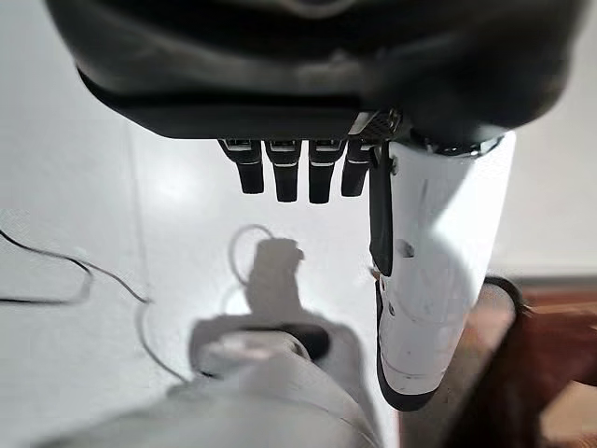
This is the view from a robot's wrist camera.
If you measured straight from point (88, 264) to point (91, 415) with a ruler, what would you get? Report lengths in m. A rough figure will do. 0.26 m
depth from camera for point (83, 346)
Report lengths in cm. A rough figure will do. 54 cm
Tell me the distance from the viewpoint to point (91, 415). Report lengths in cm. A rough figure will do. 51 cm
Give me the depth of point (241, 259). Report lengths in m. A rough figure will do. 0.60 m
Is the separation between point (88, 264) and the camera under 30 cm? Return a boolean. false
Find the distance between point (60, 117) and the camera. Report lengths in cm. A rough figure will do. 62 cm
